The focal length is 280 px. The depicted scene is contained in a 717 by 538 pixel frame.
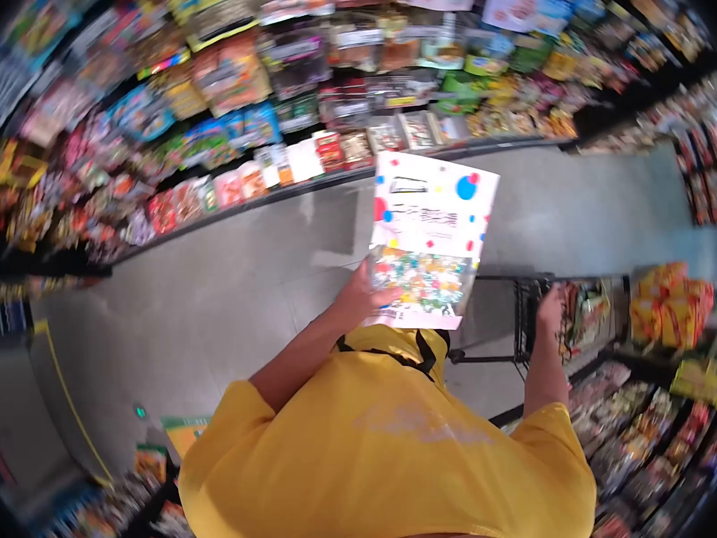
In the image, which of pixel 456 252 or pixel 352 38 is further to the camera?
pixel 352 38

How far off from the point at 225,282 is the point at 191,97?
1029 mm

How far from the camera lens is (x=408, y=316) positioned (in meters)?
0.40

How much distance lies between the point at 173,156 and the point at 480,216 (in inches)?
44.32

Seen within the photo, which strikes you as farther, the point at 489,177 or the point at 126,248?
the point at 126,248

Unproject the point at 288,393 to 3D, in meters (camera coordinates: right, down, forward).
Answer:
(-0.100, 0.179, 0.361)

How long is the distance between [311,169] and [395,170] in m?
0.97

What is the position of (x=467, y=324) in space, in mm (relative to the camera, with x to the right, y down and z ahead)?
(600, 309, 1422)

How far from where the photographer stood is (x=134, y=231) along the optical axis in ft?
3.79

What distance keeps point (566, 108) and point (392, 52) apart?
1.11 m

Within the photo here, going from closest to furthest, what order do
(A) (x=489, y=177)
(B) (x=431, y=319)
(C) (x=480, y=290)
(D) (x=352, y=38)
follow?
(A) (x=489, y=177), (B) (x=431, y=319), (D) (x=352, y=38), (C) (x=480, y=290)

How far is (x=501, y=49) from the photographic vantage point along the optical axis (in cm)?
61.0

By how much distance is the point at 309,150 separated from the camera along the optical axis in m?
1.17

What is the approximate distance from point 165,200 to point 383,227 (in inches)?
52.41

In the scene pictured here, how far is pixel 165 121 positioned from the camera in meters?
0.63

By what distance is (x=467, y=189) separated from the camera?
0.35m

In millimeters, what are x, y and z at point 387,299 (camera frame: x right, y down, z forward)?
(39, 40, 369)

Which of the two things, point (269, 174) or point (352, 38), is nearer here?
point (352, 38)

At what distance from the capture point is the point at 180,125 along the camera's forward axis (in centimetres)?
80.1

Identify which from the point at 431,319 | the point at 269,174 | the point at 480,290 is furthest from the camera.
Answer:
the point at 480,290

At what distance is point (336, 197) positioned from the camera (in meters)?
1.38

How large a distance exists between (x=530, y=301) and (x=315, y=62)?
3.503ft

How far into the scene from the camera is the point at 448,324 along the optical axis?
416 mm
